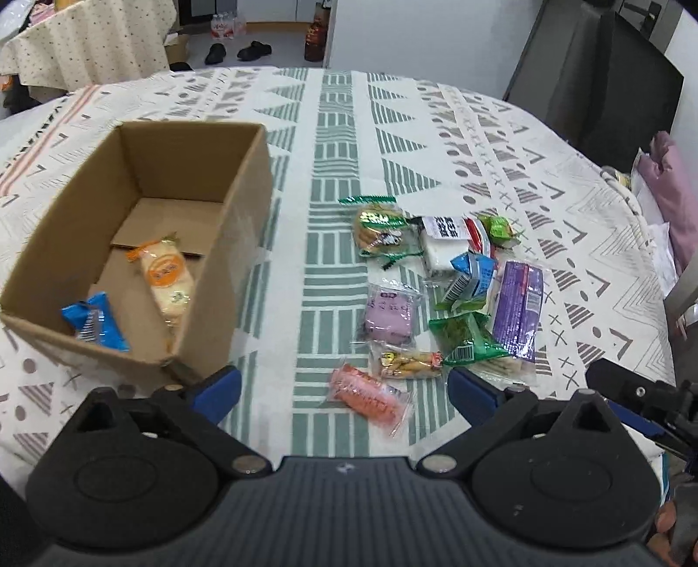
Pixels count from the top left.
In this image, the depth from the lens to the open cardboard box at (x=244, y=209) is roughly 21 centimeters.
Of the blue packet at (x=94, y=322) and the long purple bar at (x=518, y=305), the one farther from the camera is the long purple bar.
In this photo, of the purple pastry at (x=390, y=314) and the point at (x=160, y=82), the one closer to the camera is the purple pastry at (x=390, y=314).
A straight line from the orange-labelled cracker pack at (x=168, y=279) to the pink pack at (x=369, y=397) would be 17 centimeters long.
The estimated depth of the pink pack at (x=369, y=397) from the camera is 21 centimeters.
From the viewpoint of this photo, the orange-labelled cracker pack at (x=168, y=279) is 22 centimeters away.
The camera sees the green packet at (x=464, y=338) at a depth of 22 centimeters.
